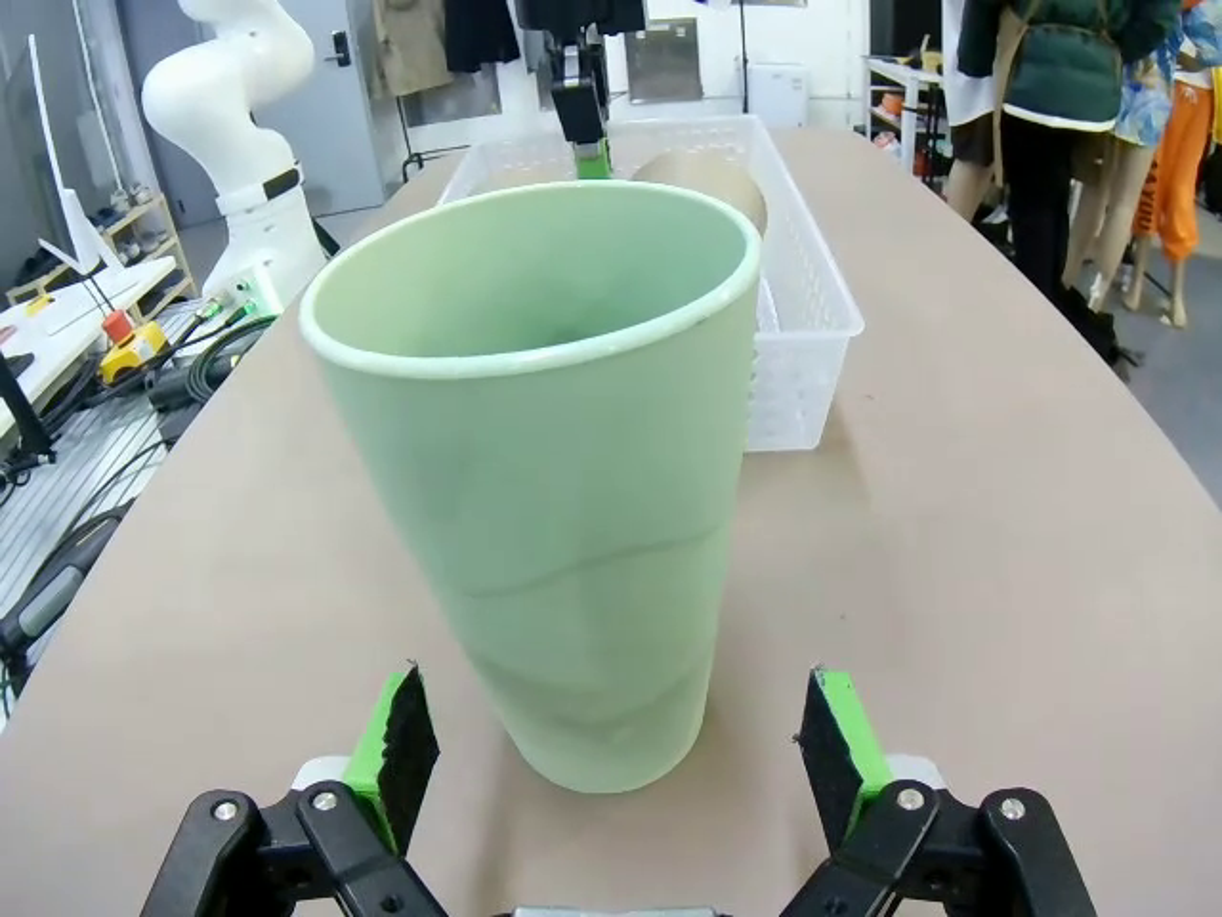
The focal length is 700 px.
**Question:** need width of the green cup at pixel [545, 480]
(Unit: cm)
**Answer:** 6.7 cm

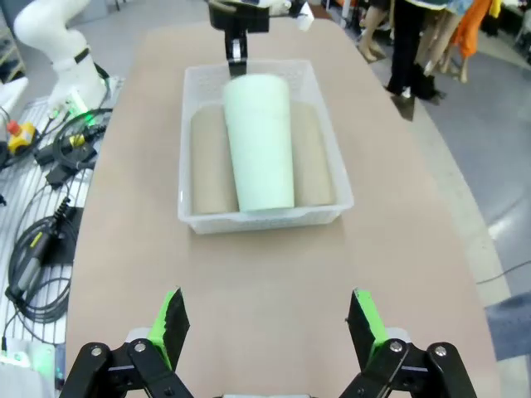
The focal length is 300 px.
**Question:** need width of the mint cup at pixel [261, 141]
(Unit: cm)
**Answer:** 7.2 cm

